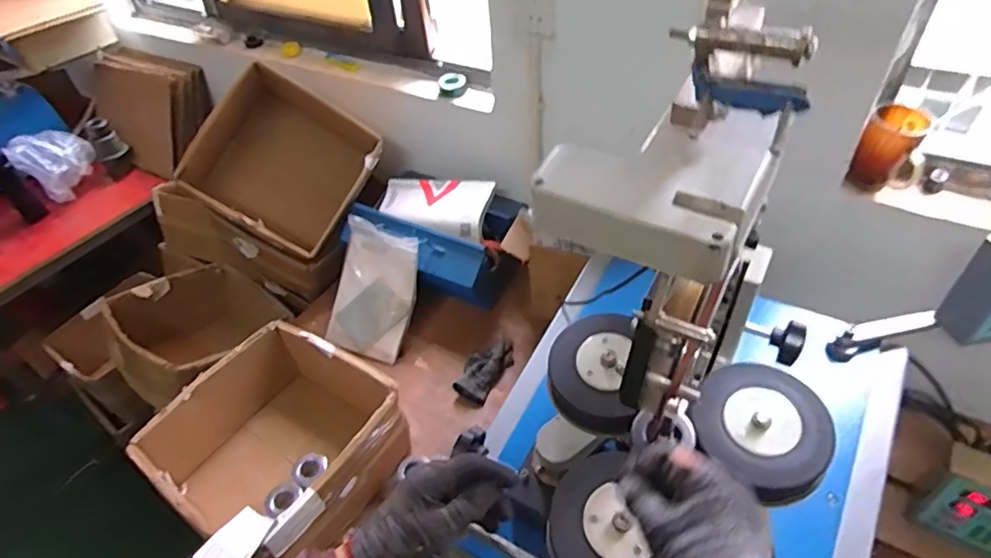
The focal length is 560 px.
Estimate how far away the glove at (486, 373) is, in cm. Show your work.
Edge pixels: (506, 340), (463, 398)
Physical span ≈ 14.8 cm
Span in the image = √((506 − 463)² + (398 − 340)²) = 72 px
Distance = focal length × physical span / span in the image = 560 × 14.8 / 72 = 115.1 cm
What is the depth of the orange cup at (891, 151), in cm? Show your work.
Edge pixels: (916, 108), (855, 187)
Physical span ≈ 15.5 cm
Span in the image = √((916 − 855)² + (187 − 108)²) = 100 px
Distance = focal length × physical span / span in the image = 560 × 15.5 / 100 = 86.8 cm
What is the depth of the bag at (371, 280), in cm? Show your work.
Edge pixels: (387, 231), (363, 355)
Physical span ≈ 27.2 cm
Span in the image = √((387 − 363)² + (355 − 231)²) = 126 px
Distance = focal length × physical span / span in the image = 560 × 27.2 / 126 = 120.9 cm
